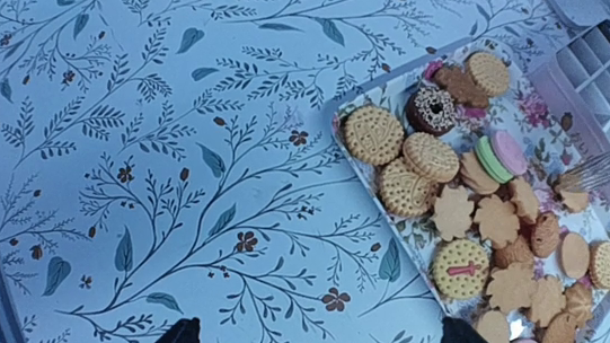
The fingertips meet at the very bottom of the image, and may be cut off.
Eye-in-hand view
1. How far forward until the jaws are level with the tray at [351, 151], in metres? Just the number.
0.200
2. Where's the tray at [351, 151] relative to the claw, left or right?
right
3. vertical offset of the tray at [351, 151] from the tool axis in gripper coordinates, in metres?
down by 0.043
